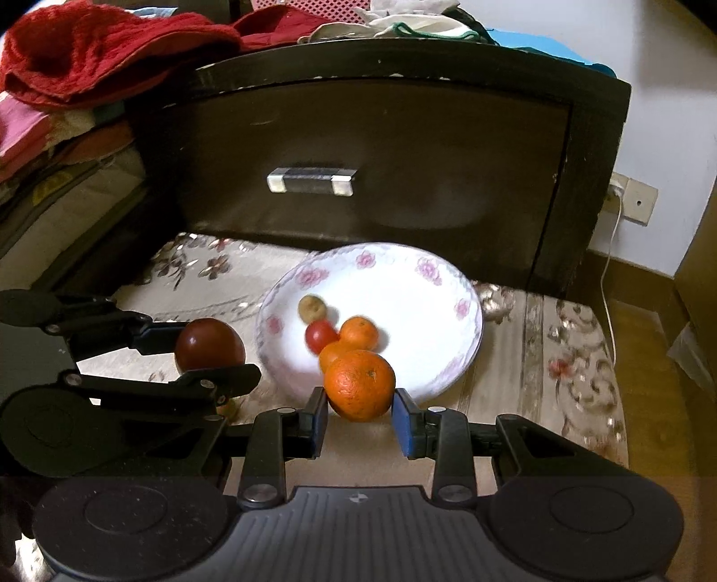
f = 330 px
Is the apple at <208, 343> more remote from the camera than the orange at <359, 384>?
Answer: yes
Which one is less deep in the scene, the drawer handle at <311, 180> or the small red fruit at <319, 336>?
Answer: Closer: the small red fruit
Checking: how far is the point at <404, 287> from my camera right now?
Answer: About 30.6 centimeters.
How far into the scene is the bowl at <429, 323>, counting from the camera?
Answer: Maybe 27.7 centimeters.
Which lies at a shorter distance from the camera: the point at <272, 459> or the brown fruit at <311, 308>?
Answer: the point at <272, 459>
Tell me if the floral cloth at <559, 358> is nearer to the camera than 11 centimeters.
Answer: no
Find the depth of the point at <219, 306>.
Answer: 32.5 centimeters, roughly.
